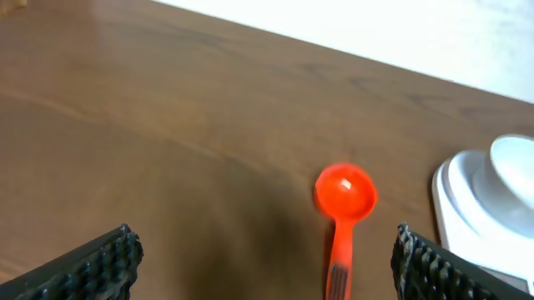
If I flick the scale seen at column 477, row 237 sideways toward whichever left-or-right border of the image is farthest, does it go left or right?
Left.

Suppose a robot must pull the scale seen at column 477, row 237, not push it, so it lines up with the image centre. Which side of the scale seen at column 477, row 237 should the gripper hold, right or left?
Left.

